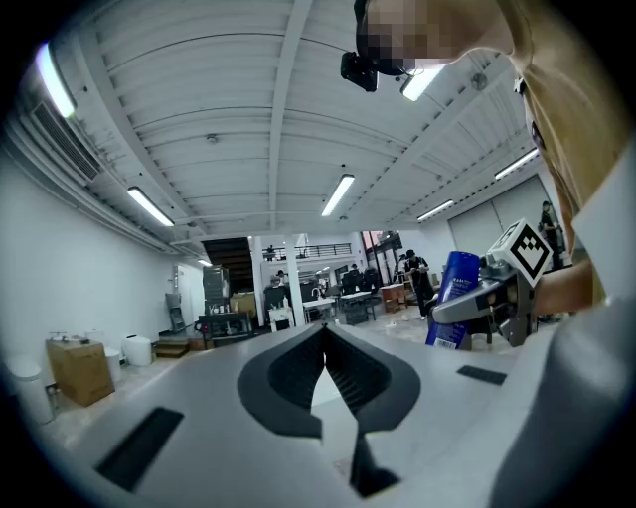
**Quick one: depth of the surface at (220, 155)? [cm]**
147 centimeters

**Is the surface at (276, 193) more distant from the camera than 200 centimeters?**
yes

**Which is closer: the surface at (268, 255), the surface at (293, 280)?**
the surface at (293, 280)

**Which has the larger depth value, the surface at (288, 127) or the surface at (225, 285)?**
the surface at (225, 285)

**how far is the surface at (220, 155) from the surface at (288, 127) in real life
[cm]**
92 centimeters

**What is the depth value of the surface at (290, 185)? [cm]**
236 centimeters

